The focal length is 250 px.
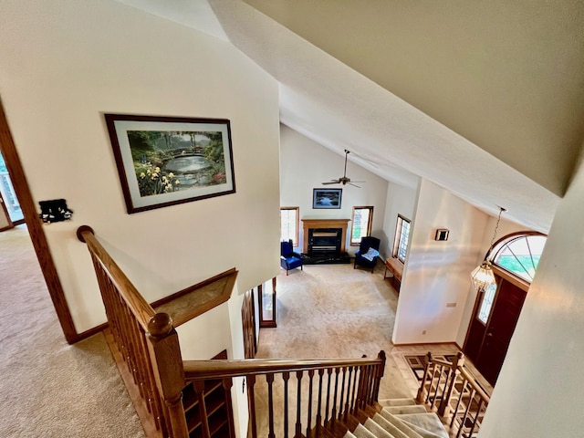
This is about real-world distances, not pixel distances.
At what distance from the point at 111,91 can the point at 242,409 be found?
136 inches

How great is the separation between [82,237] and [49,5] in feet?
4.61

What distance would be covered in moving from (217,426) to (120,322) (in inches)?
70.1

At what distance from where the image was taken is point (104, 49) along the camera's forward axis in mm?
1625

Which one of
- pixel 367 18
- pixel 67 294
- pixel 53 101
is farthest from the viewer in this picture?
pixel 67 294

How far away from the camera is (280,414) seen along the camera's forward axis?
140 inches

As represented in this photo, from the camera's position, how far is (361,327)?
5379 millimetres

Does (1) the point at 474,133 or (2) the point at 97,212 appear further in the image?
(2) the point at 97,212

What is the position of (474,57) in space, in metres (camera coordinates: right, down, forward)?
(0.56, -0.50, 0.75)

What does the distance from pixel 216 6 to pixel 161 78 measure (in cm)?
70

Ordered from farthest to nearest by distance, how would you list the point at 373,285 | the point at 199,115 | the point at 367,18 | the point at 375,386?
1. the point at 373,285
2. the point at 375,386
3. the point at 199,115
4. the point at 367,18

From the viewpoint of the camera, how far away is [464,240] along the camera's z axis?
14.6ft

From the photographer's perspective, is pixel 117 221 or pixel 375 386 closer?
pixel 117 221

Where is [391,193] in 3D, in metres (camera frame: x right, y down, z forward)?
(3.10, -0.78, 7.63)

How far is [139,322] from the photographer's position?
0.84 meters

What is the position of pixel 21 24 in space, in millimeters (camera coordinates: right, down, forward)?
(-1487, -1071, 1354)

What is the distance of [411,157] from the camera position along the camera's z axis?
216 cm

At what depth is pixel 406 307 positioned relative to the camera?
473cm

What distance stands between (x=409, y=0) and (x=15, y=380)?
2.62 meters

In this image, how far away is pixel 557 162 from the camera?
795 mm

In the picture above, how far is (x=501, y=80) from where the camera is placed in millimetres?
742

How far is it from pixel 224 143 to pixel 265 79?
860 millimetres
